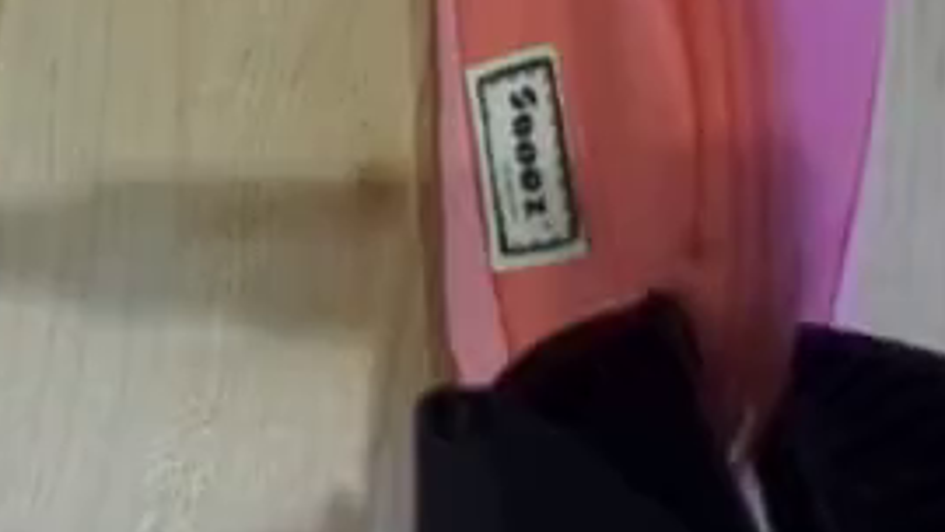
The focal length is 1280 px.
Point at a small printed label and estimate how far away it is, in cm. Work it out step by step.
Position in the image: (537, 232)
Endpoints: (507, 56), (540, 263)
Size in pixels = √((540 - 507)² + (263 - 56)²) = 210 px
True size ≈ 3.6 cm
Distance from the camera = focal length × true size / size in pixels = 1280 × 3.6 / 210 = 21.9 cm
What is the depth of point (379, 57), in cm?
26.5
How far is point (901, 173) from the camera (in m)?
0.267
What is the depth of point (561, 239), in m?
0.211
